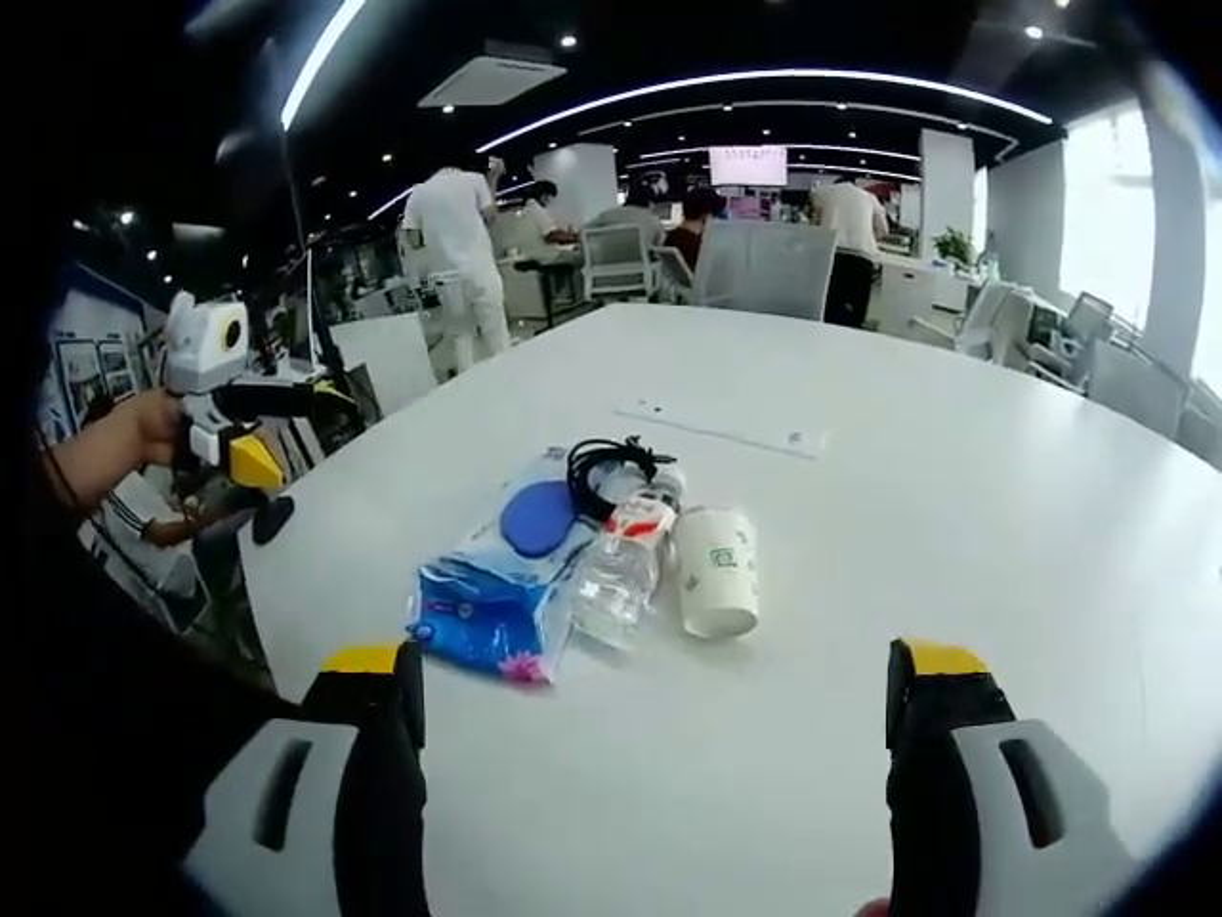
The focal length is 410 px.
**Question:** 27 millimeters: is the white paper cup wider than that? Answer yes or no. Answer not visible if you can't see it.
**Answer:** Yes.

**Question:** Point to a thin white strip. Answer not visible if you can't see it.
**Answer:** (722,428)

**Question:** Where in the image can you see a blue round lid? Answer not visible if you can't see it.
**Answer:** (541,512)

